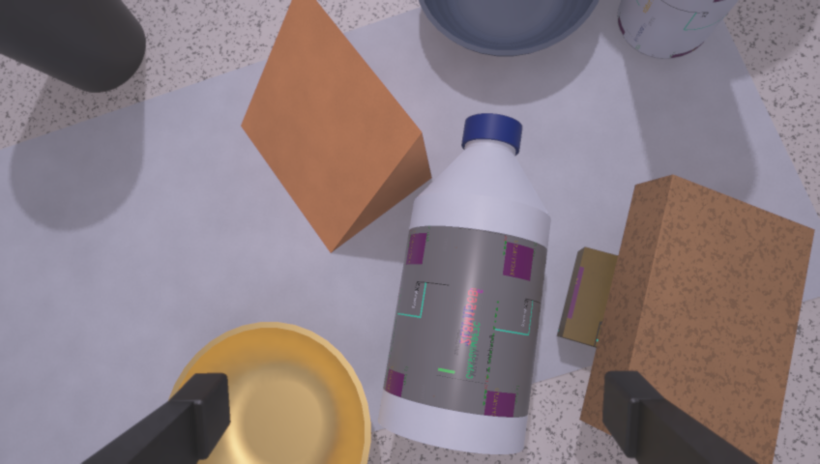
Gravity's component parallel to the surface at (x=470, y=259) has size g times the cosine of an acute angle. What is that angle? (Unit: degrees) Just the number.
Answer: 89
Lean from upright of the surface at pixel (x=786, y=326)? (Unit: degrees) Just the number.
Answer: 71
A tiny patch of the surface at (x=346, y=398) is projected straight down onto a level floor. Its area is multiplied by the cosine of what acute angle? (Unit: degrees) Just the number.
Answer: 47
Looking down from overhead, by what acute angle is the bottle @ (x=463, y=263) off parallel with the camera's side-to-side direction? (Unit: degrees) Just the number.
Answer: 81
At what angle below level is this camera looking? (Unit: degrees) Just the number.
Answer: 78
